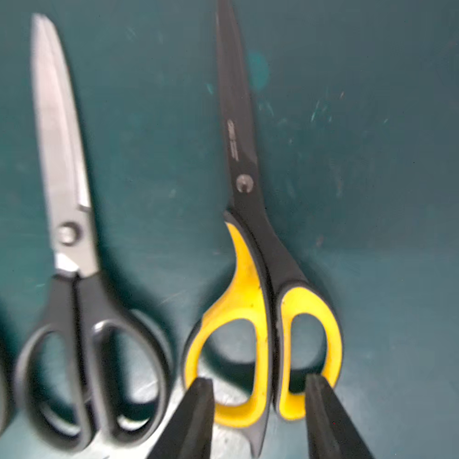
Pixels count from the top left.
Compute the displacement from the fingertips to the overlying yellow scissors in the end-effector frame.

Right by 1.0 cm / up by 0.7 cm / forward by 4.2 cm

